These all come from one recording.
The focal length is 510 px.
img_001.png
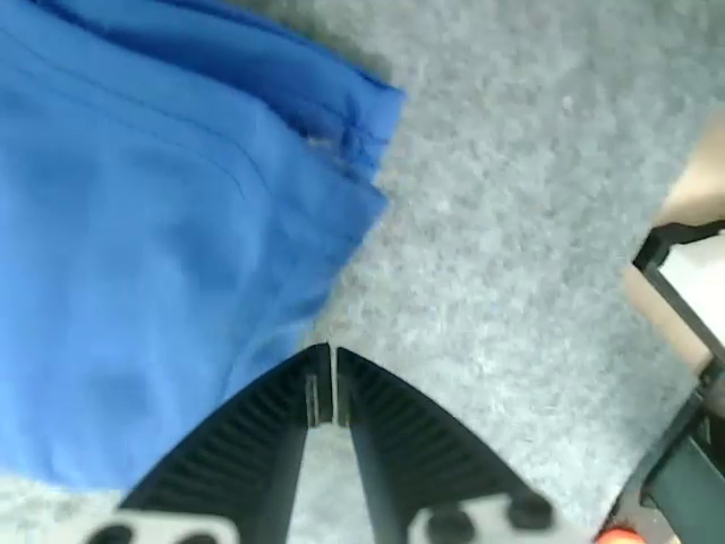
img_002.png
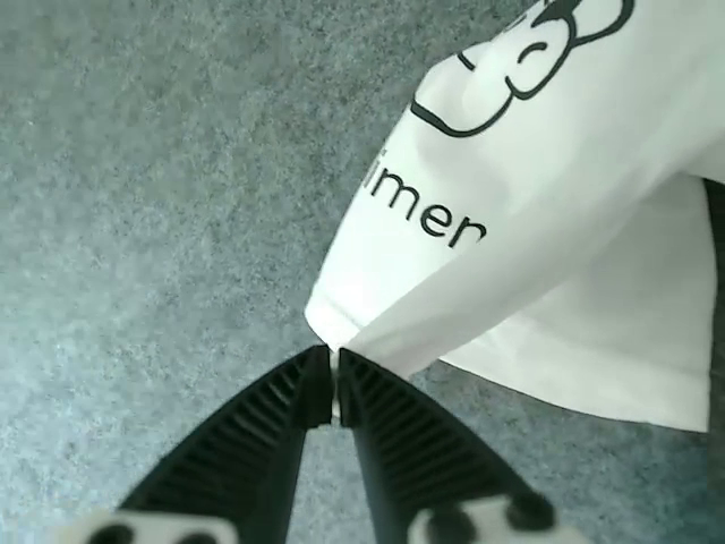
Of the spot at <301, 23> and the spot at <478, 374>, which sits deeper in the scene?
The spot at <301, 23>.
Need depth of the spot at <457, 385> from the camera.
0.210 meters.
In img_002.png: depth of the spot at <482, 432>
0.204 meters.
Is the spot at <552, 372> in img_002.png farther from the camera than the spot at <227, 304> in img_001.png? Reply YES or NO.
YES.
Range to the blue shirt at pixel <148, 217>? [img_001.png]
0.136 meters.
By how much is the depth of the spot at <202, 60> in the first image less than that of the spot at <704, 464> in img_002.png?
0.051 meters.
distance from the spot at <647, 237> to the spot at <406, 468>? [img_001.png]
0.122 meters.
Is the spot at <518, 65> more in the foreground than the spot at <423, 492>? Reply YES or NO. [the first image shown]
NO.
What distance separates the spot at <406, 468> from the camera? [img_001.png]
0.090 meters.
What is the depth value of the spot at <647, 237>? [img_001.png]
0.165 meters.
